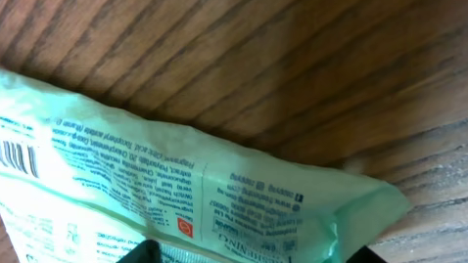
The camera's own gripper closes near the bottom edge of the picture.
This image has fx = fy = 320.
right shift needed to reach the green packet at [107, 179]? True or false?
false
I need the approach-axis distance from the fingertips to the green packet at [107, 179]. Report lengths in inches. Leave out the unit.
0.3
